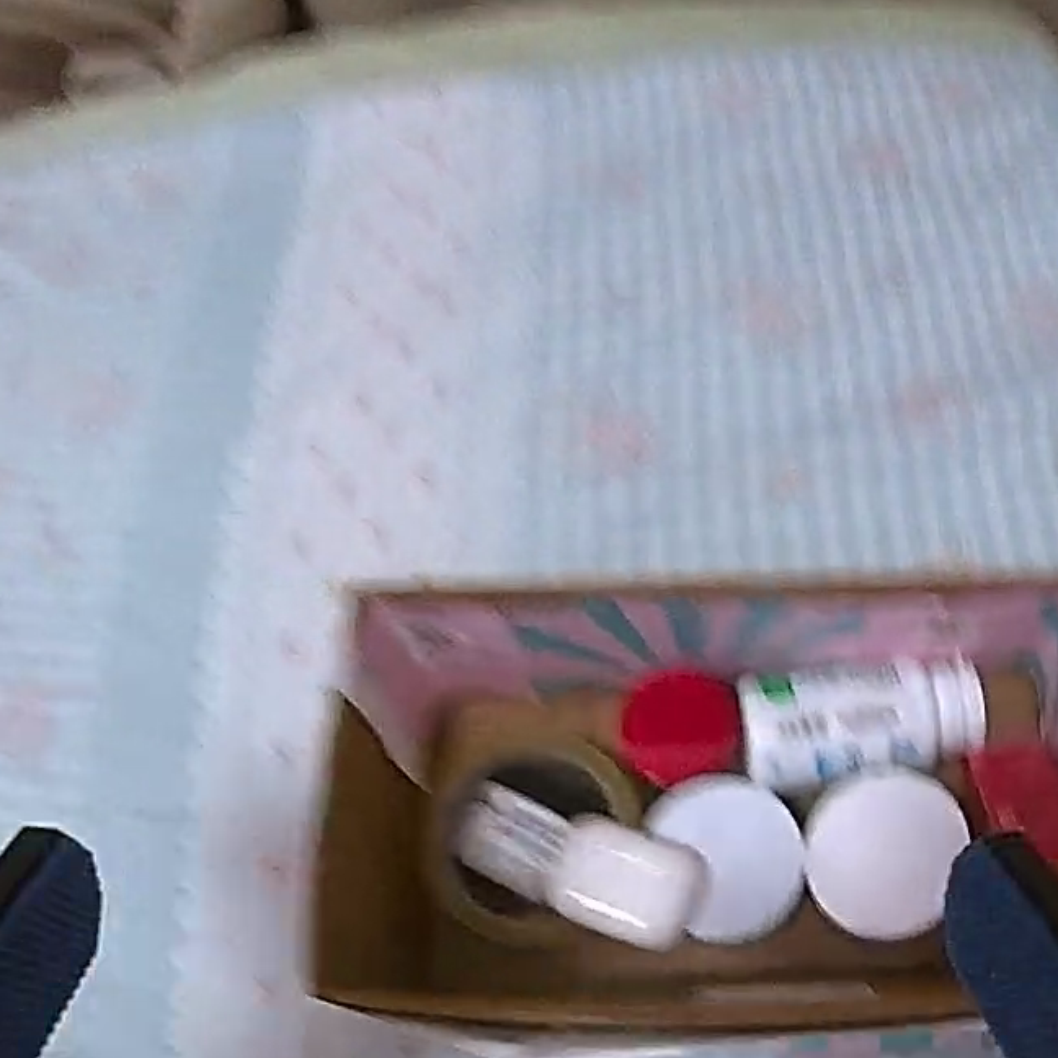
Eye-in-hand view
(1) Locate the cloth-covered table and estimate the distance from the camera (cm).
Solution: column 124, row 487, 57.4 cm
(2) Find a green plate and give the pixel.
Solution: not visible
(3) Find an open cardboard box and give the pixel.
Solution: column 360, row 911
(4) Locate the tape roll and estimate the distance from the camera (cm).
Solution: column 603, row 768, 40.7 cm
